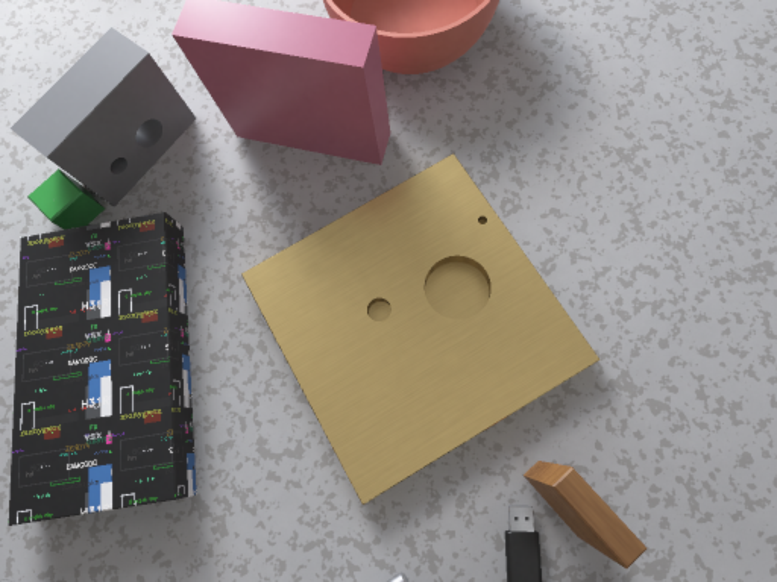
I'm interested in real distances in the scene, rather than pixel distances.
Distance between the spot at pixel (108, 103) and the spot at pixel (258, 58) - 3.8 in
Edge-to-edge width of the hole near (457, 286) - 1.5 in
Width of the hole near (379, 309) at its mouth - 0.5 in
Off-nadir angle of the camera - 16 degrees
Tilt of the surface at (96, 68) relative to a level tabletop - 0 degrees
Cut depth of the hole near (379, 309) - 0.3 in
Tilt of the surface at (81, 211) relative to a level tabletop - 90 degrees
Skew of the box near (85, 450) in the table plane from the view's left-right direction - 81 degrees
